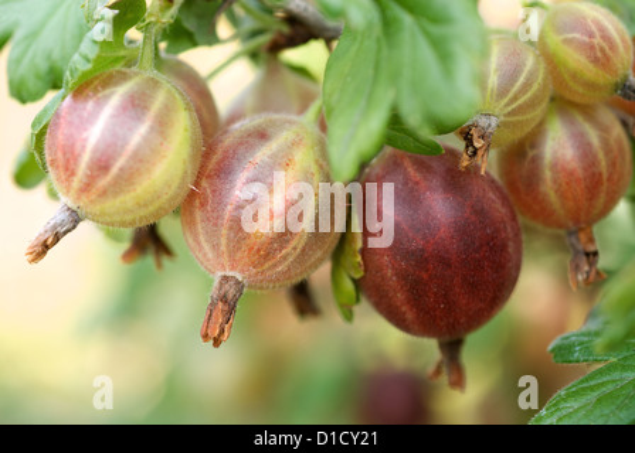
Q: Tell me if the ripe gooseberry at (441, 252) would slide into a 0.86 cm opening without touching the sides. Reply YES or NO.
A: NO
Q: I'm wondering how far the small green leaf at (347, 268) is from the ripe gooseberry at (441, 252). Use cm.
A: roughly 1.2 cm
Q: Okay, and how long is the ripe gooseberry at (441, 252), in cm?
A: roughly 2.9 cm
Q: I'd like the distance from the camera to the small green leaf at (347, 268). Use cm.
A: roughly 14.0 cm
